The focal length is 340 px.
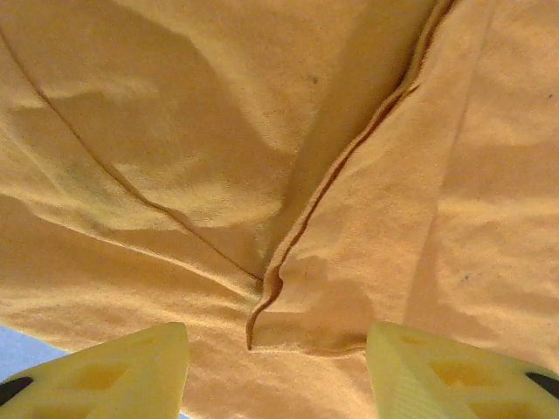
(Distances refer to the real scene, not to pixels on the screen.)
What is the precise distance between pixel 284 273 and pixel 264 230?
0.062 feet

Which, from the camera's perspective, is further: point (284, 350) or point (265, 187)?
point (284, 350)

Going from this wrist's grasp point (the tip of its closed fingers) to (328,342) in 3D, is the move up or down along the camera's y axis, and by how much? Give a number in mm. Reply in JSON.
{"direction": "down", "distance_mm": 22}

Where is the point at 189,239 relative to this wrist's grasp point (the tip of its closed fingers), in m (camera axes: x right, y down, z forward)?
(-0.030, -0.025, 0.026)

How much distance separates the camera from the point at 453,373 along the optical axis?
72mm

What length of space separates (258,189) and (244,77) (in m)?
0.036

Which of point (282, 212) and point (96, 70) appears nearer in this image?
point (96, 70)

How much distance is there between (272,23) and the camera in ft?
0.321

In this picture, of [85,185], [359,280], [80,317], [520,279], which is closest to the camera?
[85,185]

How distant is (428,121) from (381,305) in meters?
0.084

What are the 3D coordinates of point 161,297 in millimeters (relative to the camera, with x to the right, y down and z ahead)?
(-43, 33, 129)

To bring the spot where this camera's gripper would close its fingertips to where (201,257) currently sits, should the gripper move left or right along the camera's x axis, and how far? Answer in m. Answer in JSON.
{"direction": "left", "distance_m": 0.027}

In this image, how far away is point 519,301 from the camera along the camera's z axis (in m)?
0.178

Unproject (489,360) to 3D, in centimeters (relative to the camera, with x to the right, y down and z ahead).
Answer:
(4.3, 3.0, 6.8)

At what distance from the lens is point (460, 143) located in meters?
0.129

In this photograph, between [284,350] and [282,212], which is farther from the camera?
[284,350]

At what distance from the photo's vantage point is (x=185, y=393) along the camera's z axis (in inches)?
6.26

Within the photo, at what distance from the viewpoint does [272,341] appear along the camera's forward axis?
13.9 centimetres

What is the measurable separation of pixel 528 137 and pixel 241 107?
0.113 m

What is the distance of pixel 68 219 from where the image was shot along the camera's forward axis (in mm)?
109

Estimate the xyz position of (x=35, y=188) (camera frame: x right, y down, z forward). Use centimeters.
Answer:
(-7.5, -0.7, 10.6)

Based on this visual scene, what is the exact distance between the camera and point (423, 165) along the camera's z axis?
0.425 feet

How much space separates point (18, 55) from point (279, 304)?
0.111m

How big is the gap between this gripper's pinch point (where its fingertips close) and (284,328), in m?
0.050

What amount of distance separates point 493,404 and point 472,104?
0.102 meters

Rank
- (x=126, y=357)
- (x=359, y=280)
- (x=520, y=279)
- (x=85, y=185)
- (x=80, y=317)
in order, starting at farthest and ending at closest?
(x=520, y=279) > (x=359, y=280) > (x=80, y=317) > (x=85, y=185) > (x=126, y=357)

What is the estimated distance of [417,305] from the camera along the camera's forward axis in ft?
0.540
